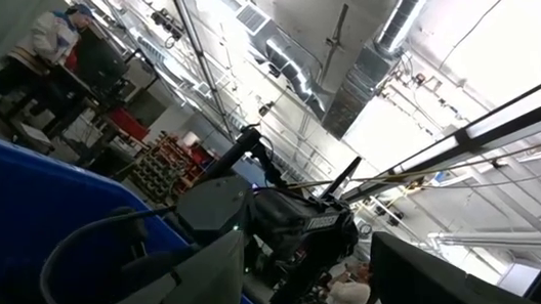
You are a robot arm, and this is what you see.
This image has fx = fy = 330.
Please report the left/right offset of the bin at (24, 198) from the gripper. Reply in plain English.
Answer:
The lateral move that lines the hand up with the bin at (24, 198) is 293mm to the left.
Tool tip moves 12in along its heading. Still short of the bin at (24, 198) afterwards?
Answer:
no
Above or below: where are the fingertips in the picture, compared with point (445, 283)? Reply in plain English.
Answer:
The fingertips appear above point (445, 283) in the picture.
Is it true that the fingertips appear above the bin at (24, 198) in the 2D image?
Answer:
No.
